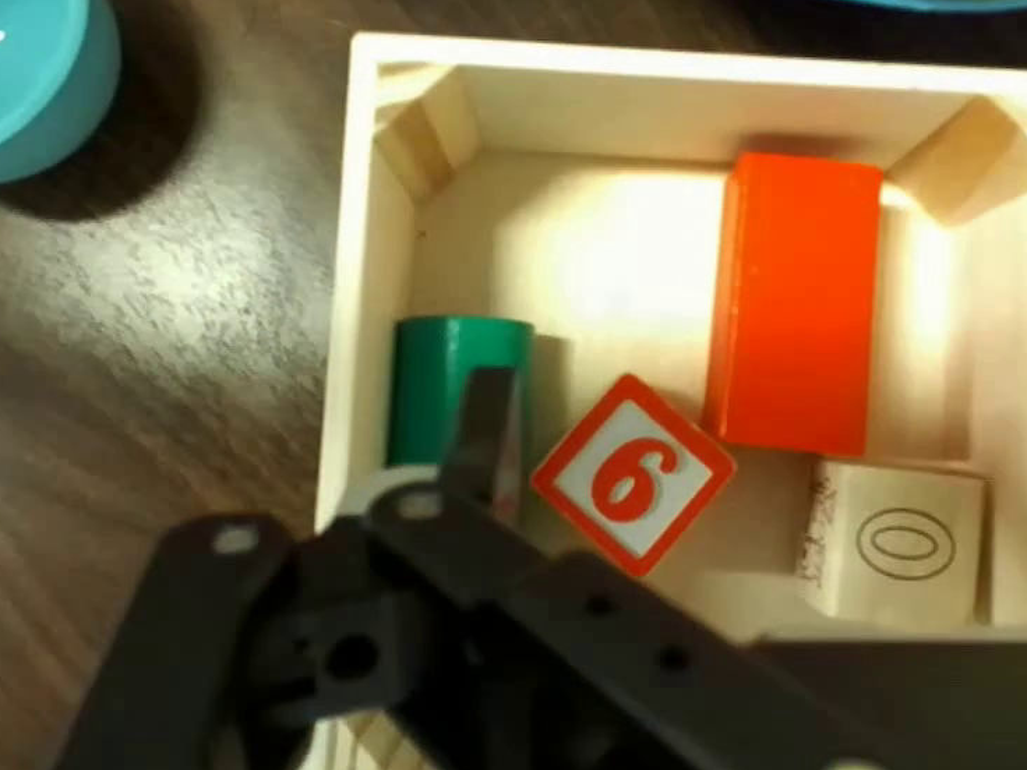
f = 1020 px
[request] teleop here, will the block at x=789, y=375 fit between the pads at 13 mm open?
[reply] nope
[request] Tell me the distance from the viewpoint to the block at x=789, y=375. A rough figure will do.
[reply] The camera is 205 mm from the block at x=789, y=375.
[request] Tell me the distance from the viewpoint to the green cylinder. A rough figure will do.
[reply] Its depth is about 201 mm.
